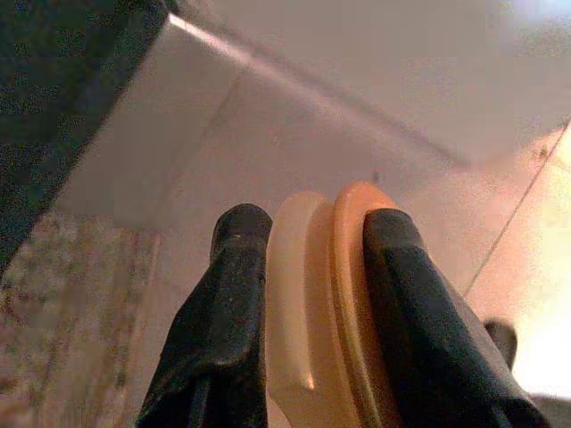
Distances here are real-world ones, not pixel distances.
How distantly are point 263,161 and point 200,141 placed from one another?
0.140m

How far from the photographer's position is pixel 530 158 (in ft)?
2.268

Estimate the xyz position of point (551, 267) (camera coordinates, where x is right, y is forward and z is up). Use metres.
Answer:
(0.479, 0.661, -0.098)

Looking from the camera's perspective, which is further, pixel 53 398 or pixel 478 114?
pixel 53 398

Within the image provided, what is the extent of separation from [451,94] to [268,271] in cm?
52.0

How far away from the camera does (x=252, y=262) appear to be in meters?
0.072

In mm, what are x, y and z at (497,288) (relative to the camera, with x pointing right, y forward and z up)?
(378, 658, -137)

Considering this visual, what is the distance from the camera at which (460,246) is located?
26.40 inches

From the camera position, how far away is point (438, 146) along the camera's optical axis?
0.692 meters

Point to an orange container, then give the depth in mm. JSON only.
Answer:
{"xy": [330, 303], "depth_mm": 70}

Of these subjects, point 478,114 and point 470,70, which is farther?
point 478,114

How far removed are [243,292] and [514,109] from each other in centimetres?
51.5

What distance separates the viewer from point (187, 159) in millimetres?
742

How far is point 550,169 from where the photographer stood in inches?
27.10

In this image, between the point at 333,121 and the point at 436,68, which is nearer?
the point at 436,68

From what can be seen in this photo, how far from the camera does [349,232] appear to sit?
0.082 m

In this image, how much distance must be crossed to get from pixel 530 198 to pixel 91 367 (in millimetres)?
880

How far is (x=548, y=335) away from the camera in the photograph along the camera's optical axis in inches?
25.34
